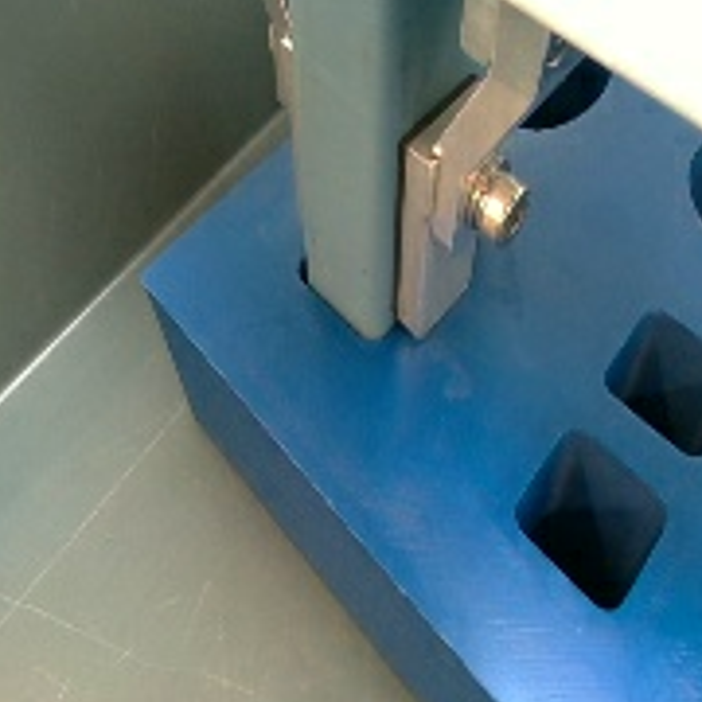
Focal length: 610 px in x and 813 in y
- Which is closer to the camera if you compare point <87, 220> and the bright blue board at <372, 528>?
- The bright blue board at <372, 528>.
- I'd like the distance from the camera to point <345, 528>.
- 12.8 cm.
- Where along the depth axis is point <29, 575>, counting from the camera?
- 17.6 cm.
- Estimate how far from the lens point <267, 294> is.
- 15.6 cm.
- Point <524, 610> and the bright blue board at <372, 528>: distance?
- 3.2 cm.
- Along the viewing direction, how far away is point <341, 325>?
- 14.9 cm.
